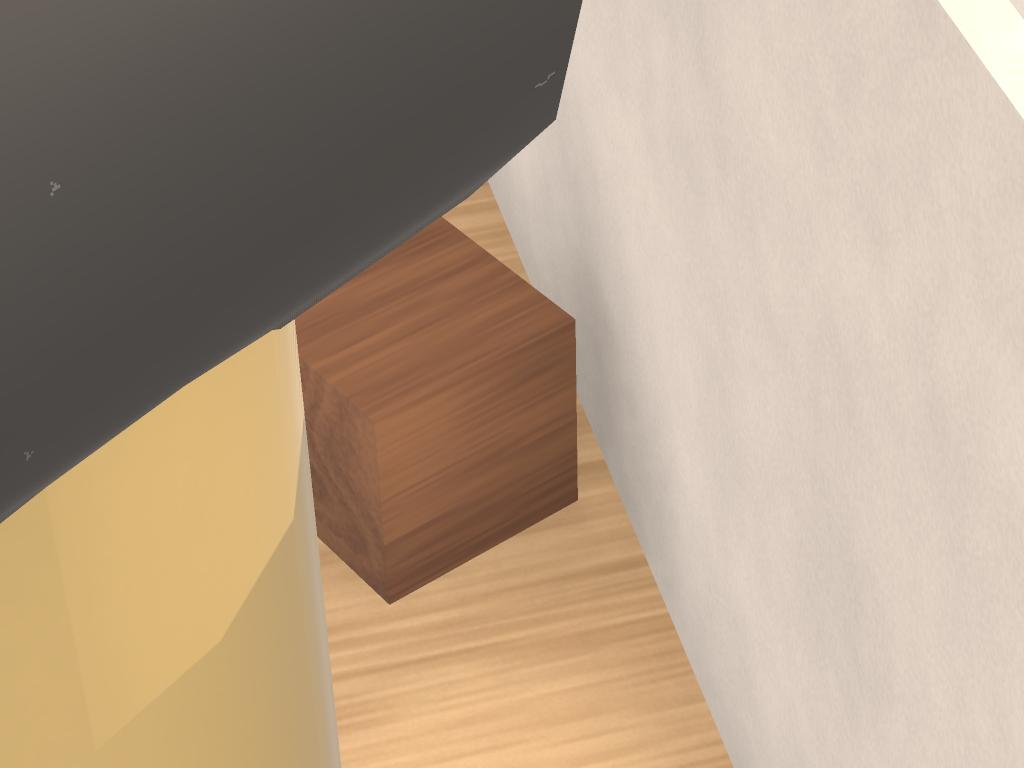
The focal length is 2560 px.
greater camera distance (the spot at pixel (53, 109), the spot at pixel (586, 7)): The spot at pixel (586, 7)
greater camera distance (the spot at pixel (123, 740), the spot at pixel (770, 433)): The spot at pixel (770, 433)
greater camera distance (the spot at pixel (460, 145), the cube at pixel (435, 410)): The cube at pixel (435, 410)
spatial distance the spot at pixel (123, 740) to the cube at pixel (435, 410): 18 centimetres
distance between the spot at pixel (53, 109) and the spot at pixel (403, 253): 26 centimetres
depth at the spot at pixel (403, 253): 44 centimetres
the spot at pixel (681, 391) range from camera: 39 centimetres
